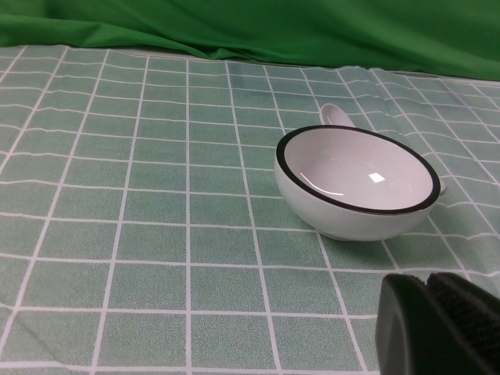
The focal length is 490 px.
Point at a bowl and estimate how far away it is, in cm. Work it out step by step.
Position in the image: (358, 184)
Edge pixels: (276, 182), (441, 182)
Size in the image = 441 − 276 = 165 px
Actual size ≈ 11.3 cm
Distance = focal length × actual size / size in the image = 490 × 11.3 / 165 = 33.6 cm
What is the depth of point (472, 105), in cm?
59.2
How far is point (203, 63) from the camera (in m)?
0.601
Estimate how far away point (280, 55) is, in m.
0.625
